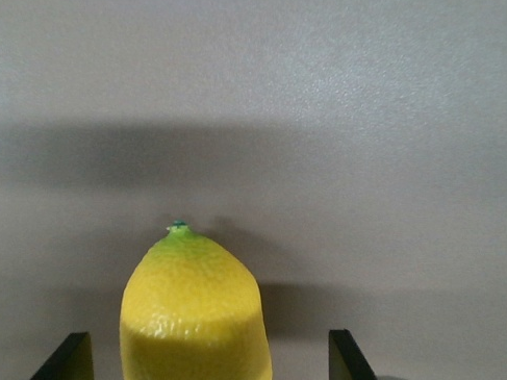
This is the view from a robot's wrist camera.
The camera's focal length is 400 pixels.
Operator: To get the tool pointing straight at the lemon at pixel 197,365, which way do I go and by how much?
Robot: 0.4cm to the left, 0.1cm down
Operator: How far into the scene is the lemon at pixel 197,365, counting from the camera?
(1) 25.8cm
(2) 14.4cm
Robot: (2) 14.4cm
